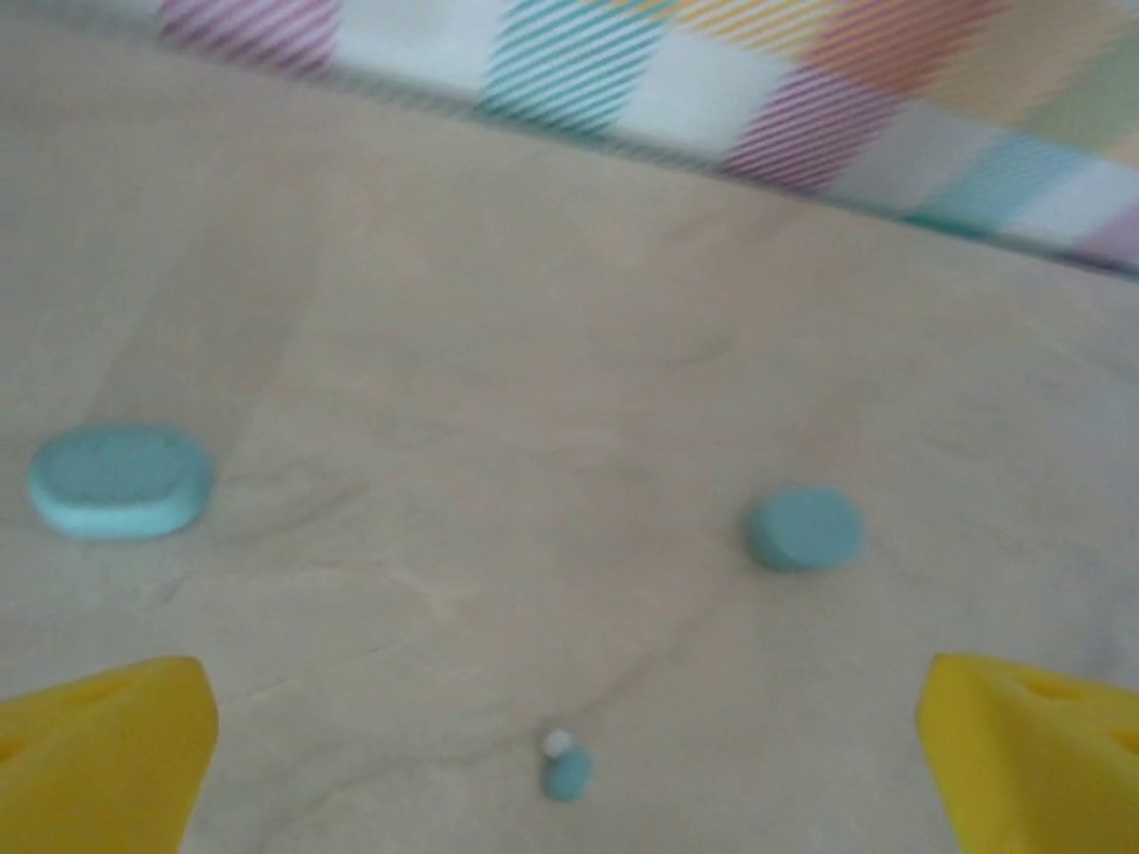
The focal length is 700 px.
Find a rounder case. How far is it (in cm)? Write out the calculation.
Position in the image: (805, 529)
Edges: (743, 528), (862, 528)
Span in the image = 862 - 743 = 119 px
Physical span ~ 6.4 cm
Distance from the camera = focal length * physical span / span in the image = 700 * 6.4 / 119 = 37.6 cm
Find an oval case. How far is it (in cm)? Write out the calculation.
Position in the image: (120, 481)
Edges: (119, 426), (119, 538)
Span in the image = 538 - 426 = 112 px
Physical span ~ 4.3 cm
Distance from the camera = focal length * physical span / span in the image = 700 * 4.3 / 112 = 26.9 cm
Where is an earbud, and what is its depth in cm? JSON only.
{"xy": [566, 769], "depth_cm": 28.5}
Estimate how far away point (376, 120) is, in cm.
39.3
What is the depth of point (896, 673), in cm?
37.2
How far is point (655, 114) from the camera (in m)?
0.447
